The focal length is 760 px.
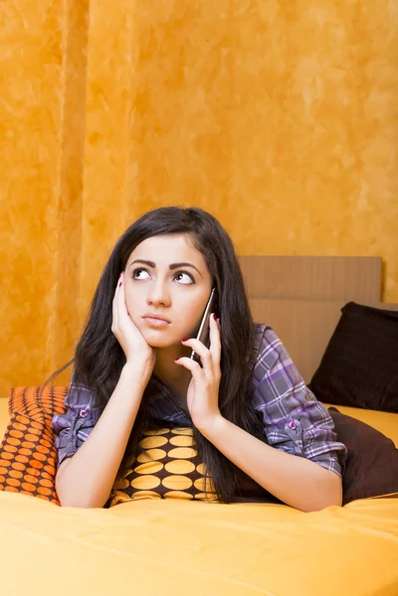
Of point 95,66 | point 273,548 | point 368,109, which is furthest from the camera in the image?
point 95,66

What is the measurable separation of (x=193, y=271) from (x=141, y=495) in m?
0.45

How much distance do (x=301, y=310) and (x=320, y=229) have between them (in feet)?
1.53

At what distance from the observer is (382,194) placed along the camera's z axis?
12.1ft

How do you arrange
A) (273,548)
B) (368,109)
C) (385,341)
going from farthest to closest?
(368,109) > (385,341) > (273,548)

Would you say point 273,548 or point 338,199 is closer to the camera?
point 273,548

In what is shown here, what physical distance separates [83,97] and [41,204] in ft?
2.23

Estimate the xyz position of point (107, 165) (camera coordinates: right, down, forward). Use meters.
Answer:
(-0.54, -0.79, 4.50)

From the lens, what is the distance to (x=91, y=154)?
4.41 metres

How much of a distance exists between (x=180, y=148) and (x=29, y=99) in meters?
0.89

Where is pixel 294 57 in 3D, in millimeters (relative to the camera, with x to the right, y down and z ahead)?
(499, -1268, 3973)

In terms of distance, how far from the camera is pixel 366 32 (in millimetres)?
3742

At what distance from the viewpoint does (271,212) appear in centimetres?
404

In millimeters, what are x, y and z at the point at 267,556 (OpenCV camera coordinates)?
(99, 375, 1095)

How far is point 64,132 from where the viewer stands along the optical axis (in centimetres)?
427

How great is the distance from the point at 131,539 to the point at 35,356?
10.7 ft

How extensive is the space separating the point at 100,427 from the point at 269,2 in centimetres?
326

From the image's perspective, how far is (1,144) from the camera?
407 centimetres

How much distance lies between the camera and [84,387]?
1.61 m

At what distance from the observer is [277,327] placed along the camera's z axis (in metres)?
3.72

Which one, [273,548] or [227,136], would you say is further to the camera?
[227,136]

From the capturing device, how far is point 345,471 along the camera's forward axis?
1.57m

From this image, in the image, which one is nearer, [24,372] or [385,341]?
[385,341]
